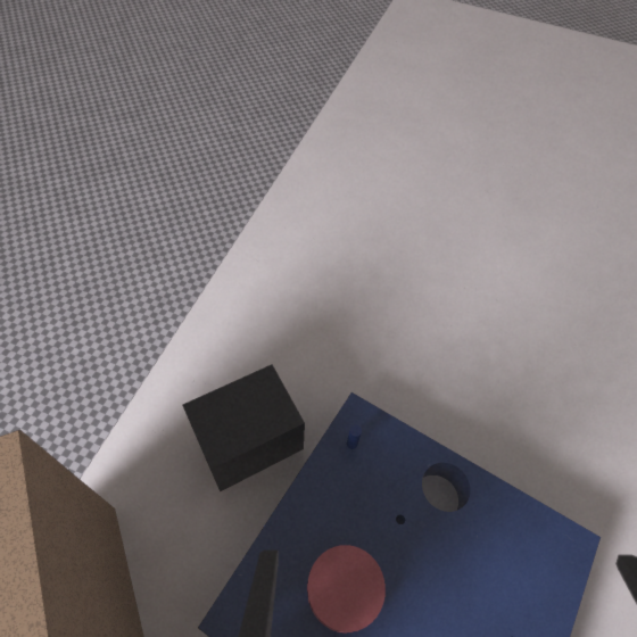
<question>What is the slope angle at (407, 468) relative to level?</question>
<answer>0°.</answer>
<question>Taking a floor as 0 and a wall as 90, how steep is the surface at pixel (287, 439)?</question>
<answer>90°.</answer>
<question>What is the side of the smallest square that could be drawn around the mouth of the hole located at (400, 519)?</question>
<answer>0.007m.</answer>
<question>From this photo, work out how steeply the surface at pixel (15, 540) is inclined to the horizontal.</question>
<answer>0°.</answer>
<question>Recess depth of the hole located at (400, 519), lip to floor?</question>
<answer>0.011m.</answer>
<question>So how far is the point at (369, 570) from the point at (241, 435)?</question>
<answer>0.123m.</answer>
